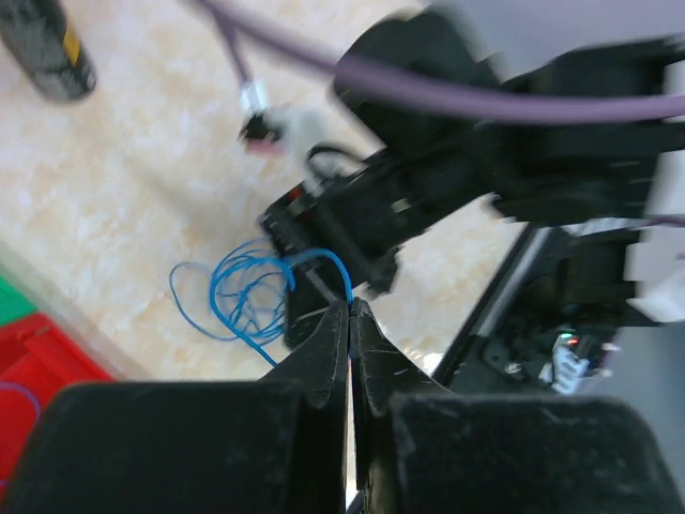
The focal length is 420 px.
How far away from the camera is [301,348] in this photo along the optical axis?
3.89 inches

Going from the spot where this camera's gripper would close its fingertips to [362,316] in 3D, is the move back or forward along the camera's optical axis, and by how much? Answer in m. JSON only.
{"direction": "back", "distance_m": 0.025}

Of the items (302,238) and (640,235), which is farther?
(640,235)

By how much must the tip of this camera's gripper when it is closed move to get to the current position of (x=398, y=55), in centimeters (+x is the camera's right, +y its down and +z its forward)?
(2.2, -11.1, 4.0)

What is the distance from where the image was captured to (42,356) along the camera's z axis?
313 mm

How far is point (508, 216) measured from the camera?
0.23m

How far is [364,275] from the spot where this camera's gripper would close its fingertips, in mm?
134

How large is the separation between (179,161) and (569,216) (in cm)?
35.8

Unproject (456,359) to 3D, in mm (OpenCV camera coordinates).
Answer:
(116, 108, 445)

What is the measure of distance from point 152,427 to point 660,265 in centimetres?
38.1

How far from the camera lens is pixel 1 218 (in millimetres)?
367

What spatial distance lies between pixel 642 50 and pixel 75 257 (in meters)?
0.43

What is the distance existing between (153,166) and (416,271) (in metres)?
0.29

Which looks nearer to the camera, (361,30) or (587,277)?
(587,277)

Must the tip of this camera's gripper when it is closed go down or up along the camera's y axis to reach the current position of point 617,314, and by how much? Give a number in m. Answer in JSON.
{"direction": "down", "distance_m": 0.028}

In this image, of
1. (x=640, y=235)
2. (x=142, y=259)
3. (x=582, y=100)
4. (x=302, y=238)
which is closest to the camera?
(x=582, y=100)

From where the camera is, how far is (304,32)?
1.600 feet

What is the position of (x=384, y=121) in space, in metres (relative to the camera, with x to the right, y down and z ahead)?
(0.019, -0.070, 0.214)

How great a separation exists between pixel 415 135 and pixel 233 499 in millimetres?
212

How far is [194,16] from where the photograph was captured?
1.500ft

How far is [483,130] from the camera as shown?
0.21 m

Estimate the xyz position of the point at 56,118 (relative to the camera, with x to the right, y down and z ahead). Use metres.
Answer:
(-0.281, -0.134, 0.398)

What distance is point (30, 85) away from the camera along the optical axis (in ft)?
1.31

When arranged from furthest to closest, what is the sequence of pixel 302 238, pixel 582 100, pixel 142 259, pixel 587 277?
pixel 142 259 → pixel 587 277 → pixel 302 238 → pixel 582 100

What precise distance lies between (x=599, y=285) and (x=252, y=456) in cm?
38.4

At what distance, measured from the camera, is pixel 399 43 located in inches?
7.57

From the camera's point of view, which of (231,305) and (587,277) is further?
(231,305)
